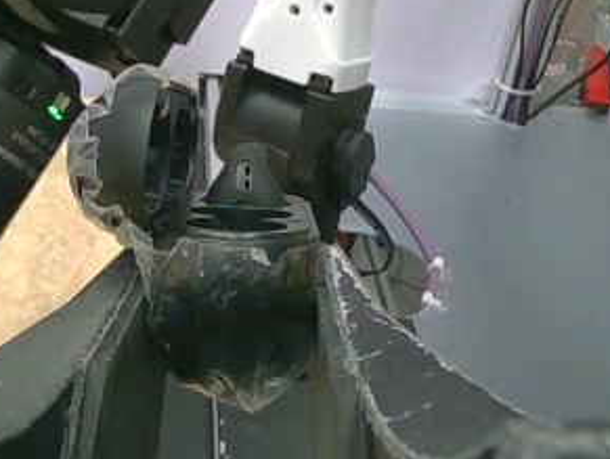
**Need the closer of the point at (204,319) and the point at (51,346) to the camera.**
The point at (51,346) is closer.

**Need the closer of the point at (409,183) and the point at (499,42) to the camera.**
The point at (409,183) is closer.

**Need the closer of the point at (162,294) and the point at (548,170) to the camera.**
The point at (162,294) is closer.

